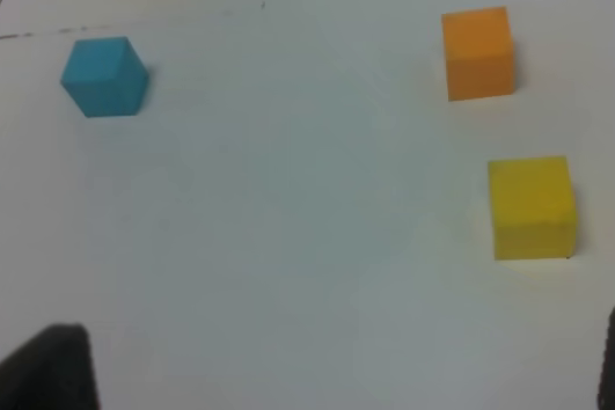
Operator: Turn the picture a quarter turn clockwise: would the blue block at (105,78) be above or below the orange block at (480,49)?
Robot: above
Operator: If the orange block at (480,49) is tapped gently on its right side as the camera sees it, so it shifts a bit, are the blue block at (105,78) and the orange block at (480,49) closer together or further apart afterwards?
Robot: closer together
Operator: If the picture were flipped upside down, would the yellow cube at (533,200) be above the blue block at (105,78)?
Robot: yes
